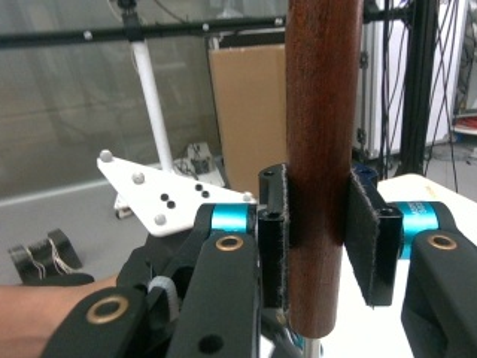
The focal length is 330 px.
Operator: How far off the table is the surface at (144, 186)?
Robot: about 9.5 inches
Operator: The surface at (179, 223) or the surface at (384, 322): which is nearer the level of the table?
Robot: the surface at (384, 322)
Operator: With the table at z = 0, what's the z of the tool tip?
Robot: about 10.5 inches
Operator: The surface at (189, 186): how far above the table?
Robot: about 9.2 inches
